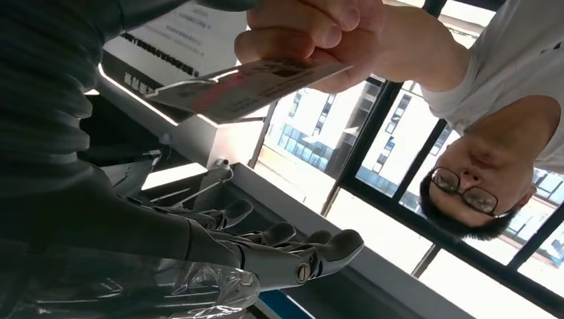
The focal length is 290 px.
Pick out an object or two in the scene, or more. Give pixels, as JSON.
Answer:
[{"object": "ID card", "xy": [240, 87]}]

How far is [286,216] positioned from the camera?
4186 millimetres

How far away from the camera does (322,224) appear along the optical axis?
3.944 metres
